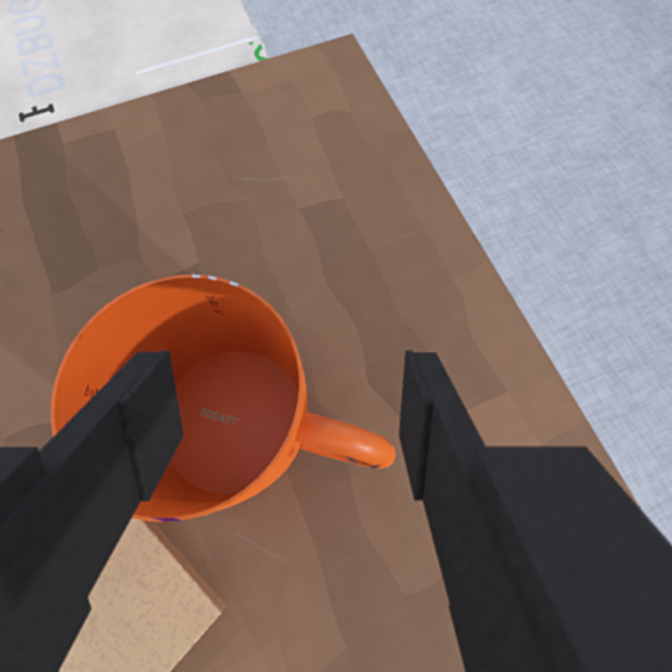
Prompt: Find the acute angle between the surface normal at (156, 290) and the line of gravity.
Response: 89 deg

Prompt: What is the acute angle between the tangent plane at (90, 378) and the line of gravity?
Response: 1 deg

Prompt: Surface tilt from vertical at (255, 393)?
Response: 90 deg

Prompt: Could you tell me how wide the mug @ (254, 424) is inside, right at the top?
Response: 7.3 centimetres

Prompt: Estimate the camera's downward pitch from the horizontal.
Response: 71 deg

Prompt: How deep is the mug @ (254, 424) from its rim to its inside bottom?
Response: 7.1 centimetres

